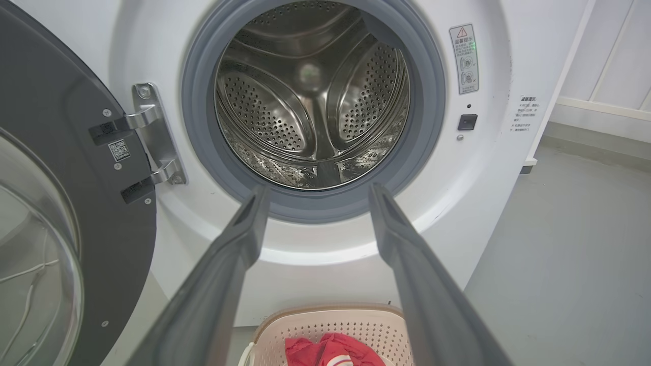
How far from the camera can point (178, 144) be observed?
0.342m

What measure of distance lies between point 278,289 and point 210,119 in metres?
0.340

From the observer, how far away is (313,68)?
25.88 inches

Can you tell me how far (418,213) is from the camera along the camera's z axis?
42.5 centimetres

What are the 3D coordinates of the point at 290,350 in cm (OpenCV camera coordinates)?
(-6.0, 32.5, 46.5)

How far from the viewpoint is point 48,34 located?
0.686 feet

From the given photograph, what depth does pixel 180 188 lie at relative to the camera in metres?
0.378

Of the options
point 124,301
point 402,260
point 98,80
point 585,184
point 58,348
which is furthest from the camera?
point 585,184

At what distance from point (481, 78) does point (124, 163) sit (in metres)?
0.441

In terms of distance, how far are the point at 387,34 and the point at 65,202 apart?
0.403 meters

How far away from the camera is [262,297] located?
1.638 feet

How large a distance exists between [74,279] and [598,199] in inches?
58.60

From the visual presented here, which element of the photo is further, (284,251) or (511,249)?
(511,249)

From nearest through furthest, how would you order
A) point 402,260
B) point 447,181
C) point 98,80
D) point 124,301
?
1. point 402,260
2. point 98,80
3. point 124,301
4. point 447,181

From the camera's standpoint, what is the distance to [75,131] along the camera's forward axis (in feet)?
0.757

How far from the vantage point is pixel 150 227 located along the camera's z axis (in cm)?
32.2

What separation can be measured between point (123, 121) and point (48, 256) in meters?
0.153

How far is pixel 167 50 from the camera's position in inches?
11.07

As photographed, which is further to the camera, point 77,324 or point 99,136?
point 99,136

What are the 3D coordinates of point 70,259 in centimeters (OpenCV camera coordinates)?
(-19.8, 6.4, 18.8)

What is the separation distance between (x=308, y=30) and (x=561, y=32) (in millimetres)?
495

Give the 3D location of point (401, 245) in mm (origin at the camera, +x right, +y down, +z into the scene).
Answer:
(23, 20, 74)

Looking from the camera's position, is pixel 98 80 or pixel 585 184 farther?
pixel 585 184
